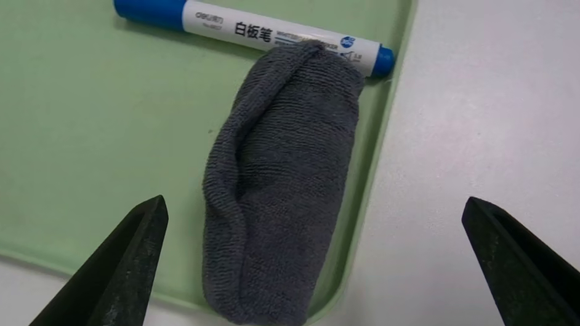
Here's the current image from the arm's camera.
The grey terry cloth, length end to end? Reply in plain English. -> Maybe 11.6 centimeters.
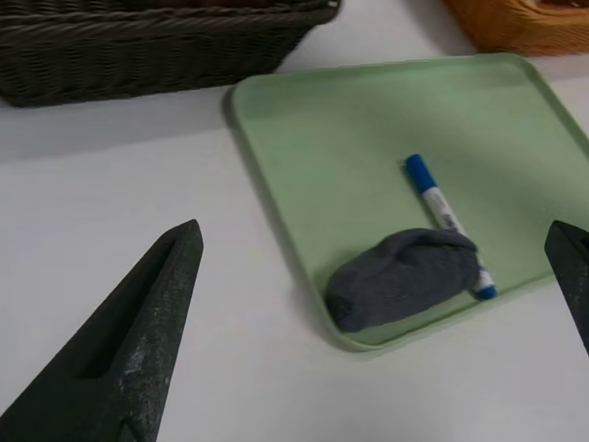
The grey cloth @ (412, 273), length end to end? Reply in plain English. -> Maybe 12.1 centimeters.
